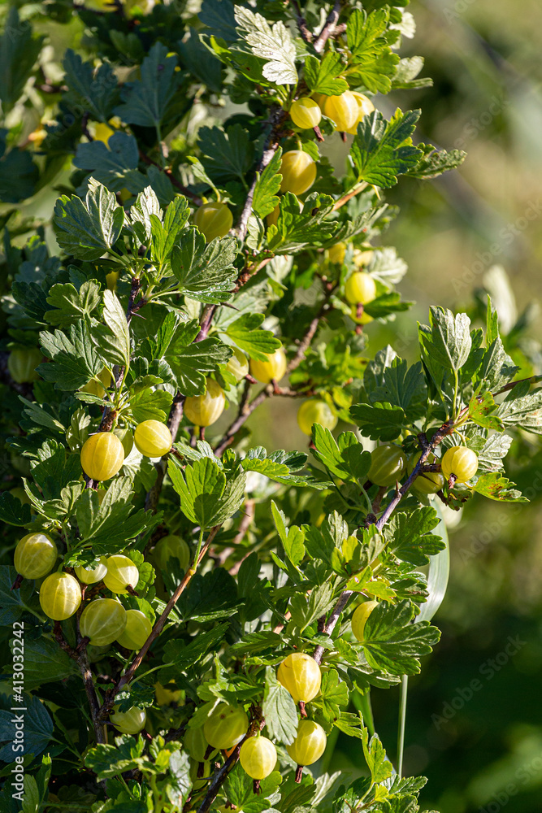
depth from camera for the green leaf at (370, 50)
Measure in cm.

~36.3 centimeters

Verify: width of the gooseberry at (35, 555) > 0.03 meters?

no

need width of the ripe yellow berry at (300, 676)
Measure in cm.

~1.6 centimeters

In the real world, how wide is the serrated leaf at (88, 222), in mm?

~27 millimeters

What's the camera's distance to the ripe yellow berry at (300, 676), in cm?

~30.0 centimeters

